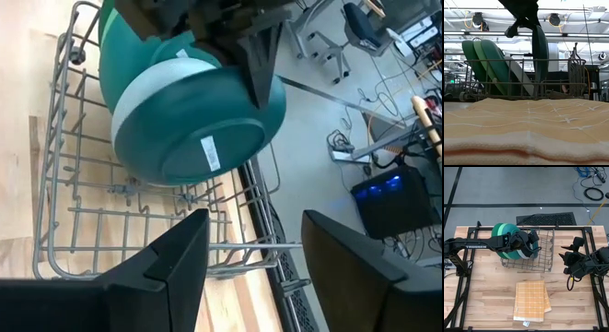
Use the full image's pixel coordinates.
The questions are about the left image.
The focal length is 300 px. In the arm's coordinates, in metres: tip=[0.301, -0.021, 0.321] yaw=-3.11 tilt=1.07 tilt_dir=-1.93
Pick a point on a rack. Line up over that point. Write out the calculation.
Rack: pixel (117, 230)
Where the gripper would land: (75, 316)
Offset right in the image ≈ 0.025 m
Offset up in the image ≈ 0.108 m
Image right, in the arm's axes = (cos(yaw), sin(yaw)) = (cos(-3.11), sin(-3.11)) = (-1.000, -0.032)
Image up, in the arm's axes = (-sin(yaw), cos(yaw)) = (0.032, -1.000)
Move = offset right × image right + offset up × image up = 0.025 × (-1.000, -0.032) + 0.108 × (0.032, -1.000) = (-0.022, -0.109) m
Target = tip + move = (0.301, -0.021) + (-0.022, -0.109) = (0.279, -0.130) m
Length of the move = √((-0.022)² + (-0.109)²) = 0.111 m
Already lined up (within 0.02 m)? 0.111 ≥ 0.02, so no
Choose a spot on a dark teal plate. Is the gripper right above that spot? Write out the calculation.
Dark teal plate: pixel (200, 129)
Where the gripper would land: (75, 316)
Offset right in the image ≈ 0.028 m
Offset up in the image ≈ 0.132 m
Image right, in the arm's axes = (cos(yaw), sin(yaw)) = (cos(-3.11), sin(-3.11)) = (-1.000, -0.032)
Image up, in the arm's axes = (-sin(yaw), cos(yaw)) = (0.032, -1.000)
Move = offset right × image right + offset up × image up = 0.028 × (-1.000, -0.032) + 0.132 × (0.032, -1.000) = (-0.024, -0.133) m
Target = tip + move = (0.301, -0.021) + (-0.024, -0.133) = (0.277, -0.154) m
Length of the move = √((-0.024)² + (-0.133)²) = 0.135 m
Lined up (within 0.02 m)? 0.135 ≥ 0.02, so no
